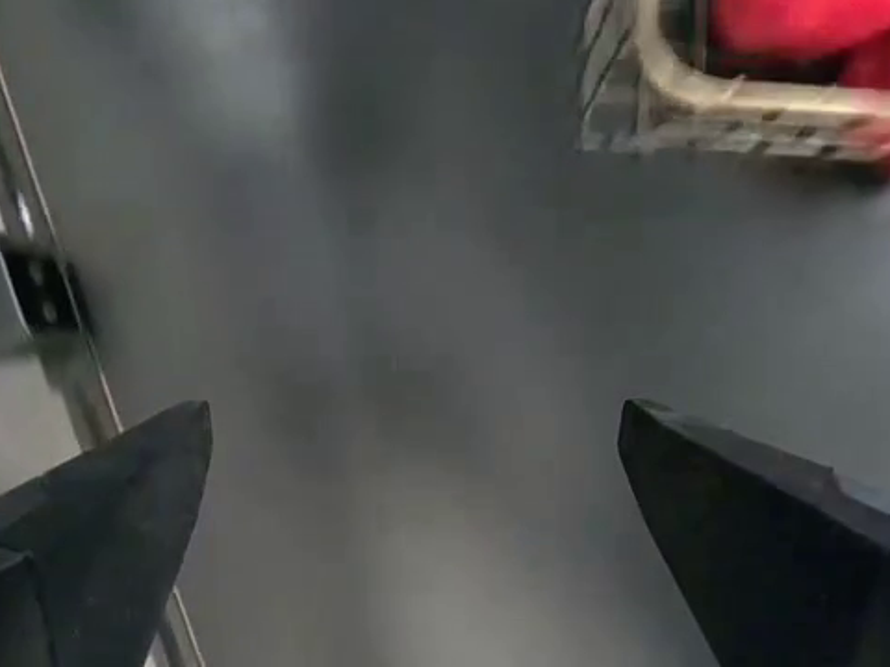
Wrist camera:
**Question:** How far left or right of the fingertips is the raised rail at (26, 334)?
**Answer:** 6.1 in left

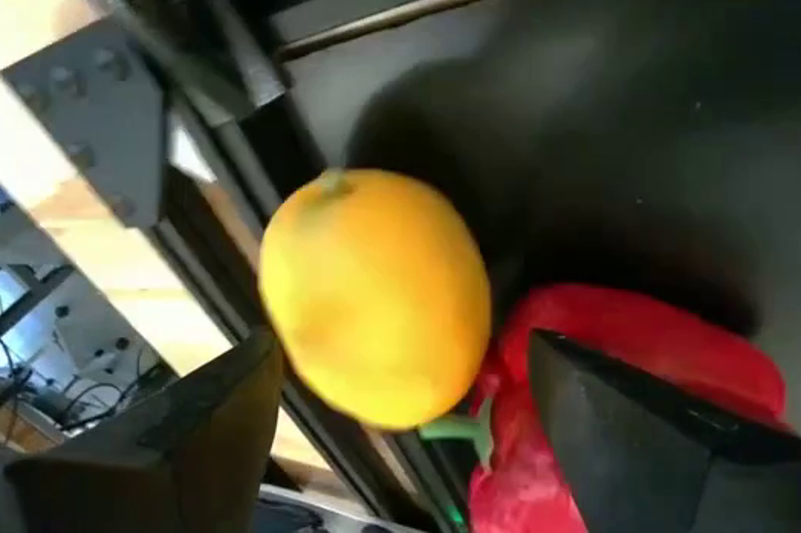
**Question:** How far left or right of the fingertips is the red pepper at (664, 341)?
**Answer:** 2.4 in right

